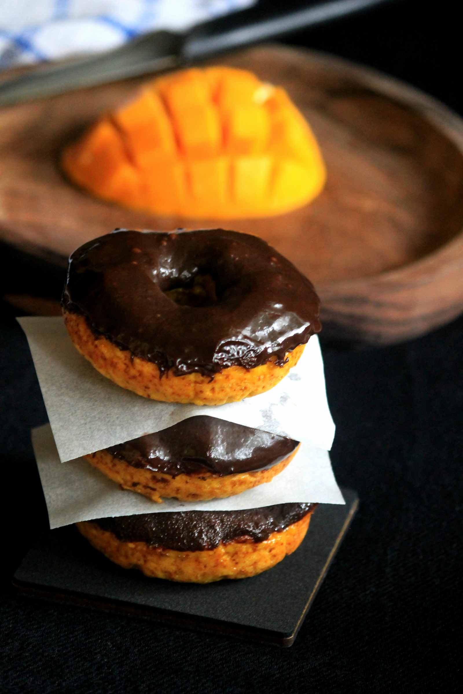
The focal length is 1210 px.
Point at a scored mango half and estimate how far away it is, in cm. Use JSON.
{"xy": [201, 150], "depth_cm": 54.8}
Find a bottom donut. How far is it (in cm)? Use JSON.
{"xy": [201, 541], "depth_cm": 36.5}
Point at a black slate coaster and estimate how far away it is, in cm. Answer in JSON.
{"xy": [191, 603], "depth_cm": 37.0}
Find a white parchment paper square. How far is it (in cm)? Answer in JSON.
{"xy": [137, 416], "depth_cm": 34.8}
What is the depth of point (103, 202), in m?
0.551
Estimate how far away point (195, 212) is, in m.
0.548
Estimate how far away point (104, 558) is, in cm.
38.3
